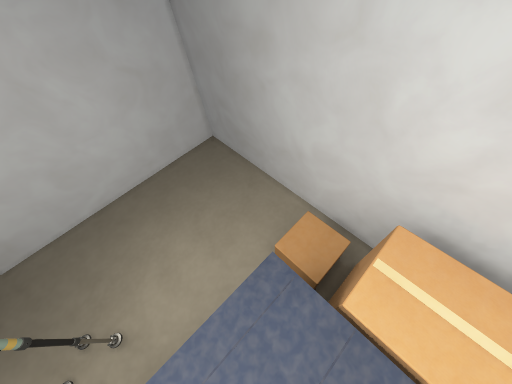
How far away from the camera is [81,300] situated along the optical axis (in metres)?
1.80

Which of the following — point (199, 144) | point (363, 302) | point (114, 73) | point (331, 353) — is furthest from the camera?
point (199, 144)

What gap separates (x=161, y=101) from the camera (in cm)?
215.6

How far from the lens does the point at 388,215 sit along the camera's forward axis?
4.787 ft

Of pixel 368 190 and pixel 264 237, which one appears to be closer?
pixel 368 190

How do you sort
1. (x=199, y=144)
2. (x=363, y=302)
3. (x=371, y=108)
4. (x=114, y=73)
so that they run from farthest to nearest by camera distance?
(x=199, y=144) > (x=114, y=73) > (x=371, y=108) > (x=363, y=302)

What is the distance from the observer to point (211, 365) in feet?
2.92

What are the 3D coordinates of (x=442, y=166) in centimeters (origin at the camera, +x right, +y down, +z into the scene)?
(90.0, -12.3, 100.8)

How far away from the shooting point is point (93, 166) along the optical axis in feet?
6.70

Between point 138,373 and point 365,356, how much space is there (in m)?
1.55

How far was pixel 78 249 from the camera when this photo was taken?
2.08m

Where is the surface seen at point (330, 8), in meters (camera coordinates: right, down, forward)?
(0.334, -0.823, 0.937)

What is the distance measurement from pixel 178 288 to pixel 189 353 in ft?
3.11

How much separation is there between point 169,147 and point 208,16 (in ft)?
4.69

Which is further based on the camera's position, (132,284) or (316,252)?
(132,284)

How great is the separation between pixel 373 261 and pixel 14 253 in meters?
3.03

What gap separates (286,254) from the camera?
5.086 ft

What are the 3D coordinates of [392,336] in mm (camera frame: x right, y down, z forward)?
(562, 595, 860)

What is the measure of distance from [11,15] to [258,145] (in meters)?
1.84

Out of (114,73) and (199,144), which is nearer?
(114,73)

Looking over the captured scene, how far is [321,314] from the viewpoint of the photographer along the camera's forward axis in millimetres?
959

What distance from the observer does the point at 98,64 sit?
1.65 metres

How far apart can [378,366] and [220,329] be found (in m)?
0.67
